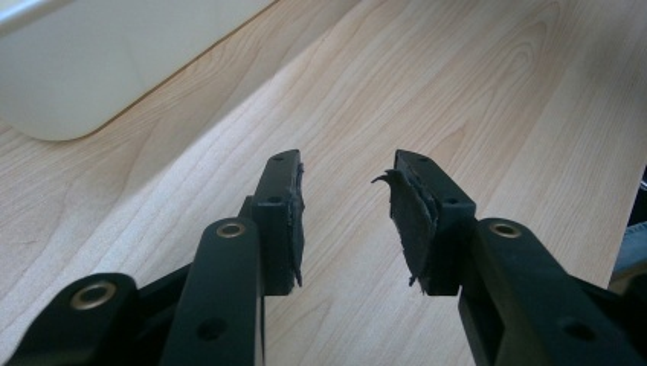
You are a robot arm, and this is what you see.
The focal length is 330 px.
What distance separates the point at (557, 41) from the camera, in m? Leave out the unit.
0.276
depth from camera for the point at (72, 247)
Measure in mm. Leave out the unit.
152
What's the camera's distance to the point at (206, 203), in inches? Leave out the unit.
6.7
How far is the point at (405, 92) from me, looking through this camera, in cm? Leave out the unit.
22.5
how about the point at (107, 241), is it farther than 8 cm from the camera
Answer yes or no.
Yes.
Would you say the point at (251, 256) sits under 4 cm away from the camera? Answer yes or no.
No.
